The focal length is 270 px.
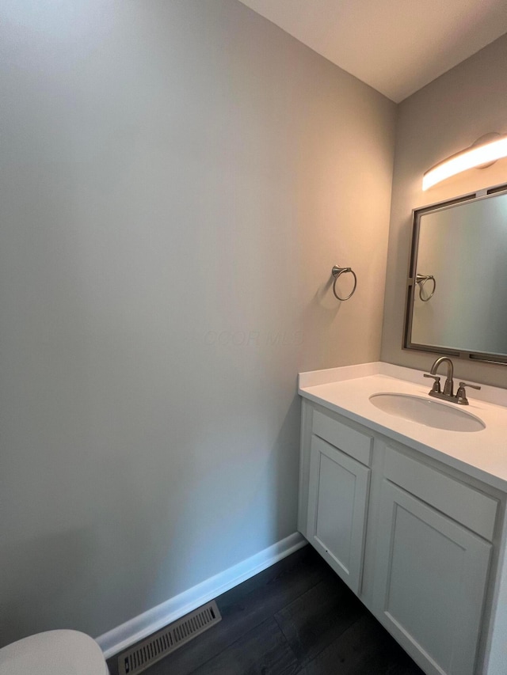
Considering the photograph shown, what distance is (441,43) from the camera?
118cm

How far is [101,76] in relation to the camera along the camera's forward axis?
0.85m

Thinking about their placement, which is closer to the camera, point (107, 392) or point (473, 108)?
point (107, 392)

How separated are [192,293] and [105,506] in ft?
2.76

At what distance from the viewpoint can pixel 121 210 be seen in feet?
3.00

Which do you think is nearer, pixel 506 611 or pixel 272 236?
pixel 506 611

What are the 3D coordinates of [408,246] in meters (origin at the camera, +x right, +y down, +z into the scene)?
(0.87, -0.51, 1.55)

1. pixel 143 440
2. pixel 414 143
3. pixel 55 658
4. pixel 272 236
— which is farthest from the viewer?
pixel 414 143

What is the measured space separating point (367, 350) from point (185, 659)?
161cm

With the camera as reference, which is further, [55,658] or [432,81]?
[432,81]

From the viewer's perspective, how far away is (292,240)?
1.28 metres

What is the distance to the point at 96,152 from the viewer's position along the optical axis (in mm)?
860

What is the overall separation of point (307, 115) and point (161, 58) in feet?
2.11

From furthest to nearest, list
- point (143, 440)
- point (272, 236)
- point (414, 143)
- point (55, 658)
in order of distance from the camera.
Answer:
point (414, 143) → point (272, 236) → point (143, 440) → point (55, 658)

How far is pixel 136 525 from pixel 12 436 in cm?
56

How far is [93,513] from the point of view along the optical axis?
97 centimetres

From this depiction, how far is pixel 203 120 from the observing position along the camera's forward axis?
3.34ft

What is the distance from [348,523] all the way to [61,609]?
3.63ft

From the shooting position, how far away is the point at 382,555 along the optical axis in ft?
3.42

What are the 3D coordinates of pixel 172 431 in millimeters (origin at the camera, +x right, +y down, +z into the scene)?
(-321, 372, 1085)

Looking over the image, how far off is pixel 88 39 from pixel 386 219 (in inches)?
59.5

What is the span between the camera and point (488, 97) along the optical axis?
1.18m

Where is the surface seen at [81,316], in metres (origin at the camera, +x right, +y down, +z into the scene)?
(-0.55, -0.07, 0.88)
